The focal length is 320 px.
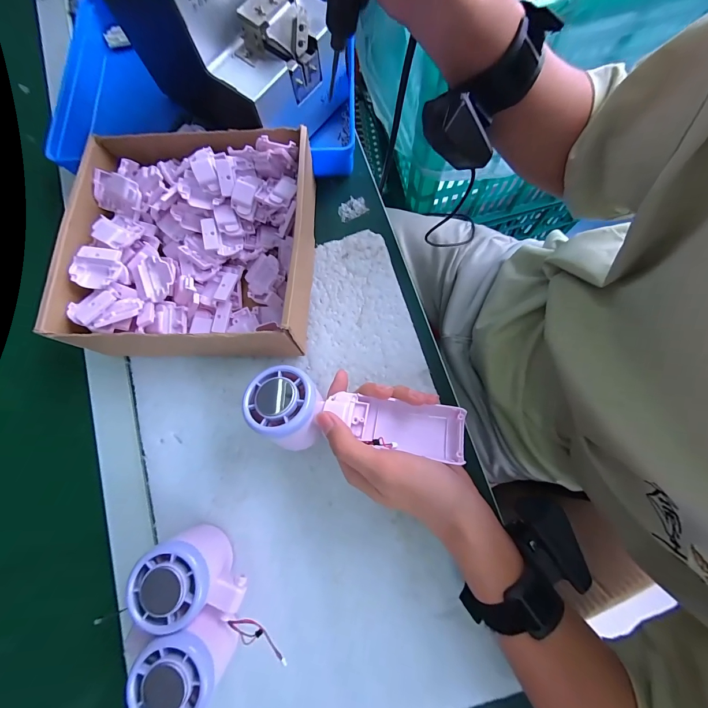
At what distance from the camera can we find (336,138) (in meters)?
0.354

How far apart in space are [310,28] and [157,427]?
0.383 meters

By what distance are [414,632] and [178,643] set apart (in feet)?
0.575

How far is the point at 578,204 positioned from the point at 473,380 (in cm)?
23.4

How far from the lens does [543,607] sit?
0.211 meters

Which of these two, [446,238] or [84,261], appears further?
[446,238]

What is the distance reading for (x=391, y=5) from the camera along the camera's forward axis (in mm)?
193

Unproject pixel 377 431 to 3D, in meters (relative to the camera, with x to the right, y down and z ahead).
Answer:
(0.019, 0.060, 0.248)

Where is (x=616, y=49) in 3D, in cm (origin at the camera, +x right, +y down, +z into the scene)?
(30.8, -35.7, 37.7)

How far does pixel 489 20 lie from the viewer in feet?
0.625

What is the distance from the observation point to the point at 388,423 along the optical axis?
0.820ft

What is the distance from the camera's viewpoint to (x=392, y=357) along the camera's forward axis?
30.3cm

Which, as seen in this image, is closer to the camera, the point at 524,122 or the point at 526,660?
the point at 526,660

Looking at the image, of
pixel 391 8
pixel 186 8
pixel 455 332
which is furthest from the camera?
pixel 455 332

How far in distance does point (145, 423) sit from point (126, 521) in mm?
90

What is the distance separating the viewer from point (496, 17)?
192mm

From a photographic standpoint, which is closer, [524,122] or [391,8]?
[391,8]

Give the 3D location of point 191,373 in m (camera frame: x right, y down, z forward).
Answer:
(-0.157, 0.019, 0.310)

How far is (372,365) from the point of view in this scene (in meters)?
0.301

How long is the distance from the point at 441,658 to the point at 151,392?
337 mm

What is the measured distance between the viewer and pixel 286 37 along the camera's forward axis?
10.77 inches

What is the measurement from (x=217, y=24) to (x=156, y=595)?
1.453 feet

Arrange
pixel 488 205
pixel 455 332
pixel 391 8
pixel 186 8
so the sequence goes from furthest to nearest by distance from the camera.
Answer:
pixel 488 205
pixel 455 332
pixel 186 8
pixel 391 8
